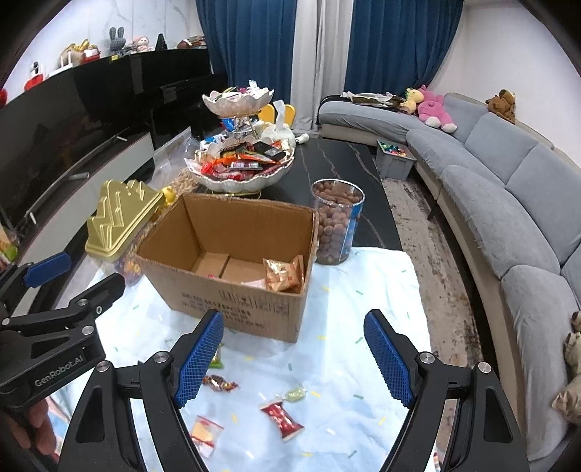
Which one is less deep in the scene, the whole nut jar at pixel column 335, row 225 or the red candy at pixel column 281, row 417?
red candy
